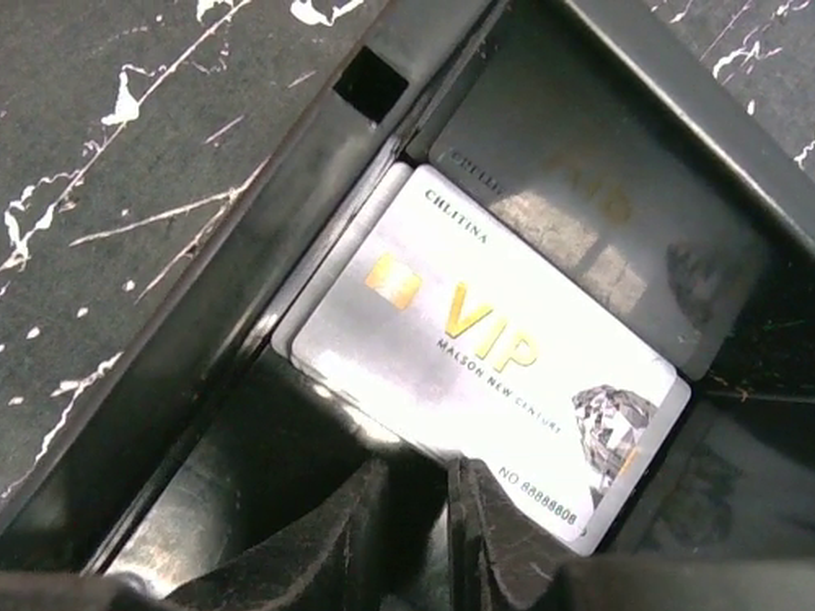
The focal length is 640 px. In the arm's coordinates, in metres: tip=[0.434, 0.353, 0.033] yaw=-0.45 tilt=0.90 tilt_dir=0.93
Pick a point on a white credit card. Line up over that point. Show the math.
White credit card: at (445, 329)
Where the gripper would land: (413, 466)
Gap right in the picture ~ 0.007 m
Gap up in the picture ~ 0.032 m
Picture right, in the arm's axes = (cos(yaw), sin(yaw)) = (cos(-0.45), sin(-0.45)) = (0.900, -0.435)
Picture up, in the arm's axes = (-sin(yaw), cos(yaw)) = (0.435, 0.900)
Move = gap right * picture right + gap up * picture up = 0.007 * (0.900, -0.435) + 0.032 * (0.435, 0.900) = (0.020, 0.026) m
Goal = tip + move = (0.434, 0.353) + (0.020, 0.026) = (0.454, 0.379) m
Distance to move = sqrt(0.020**2 + 0.026**2) = 0.033 m
Lined up before the move (within 0.02 m)? 0.033 >= 0.02, so no
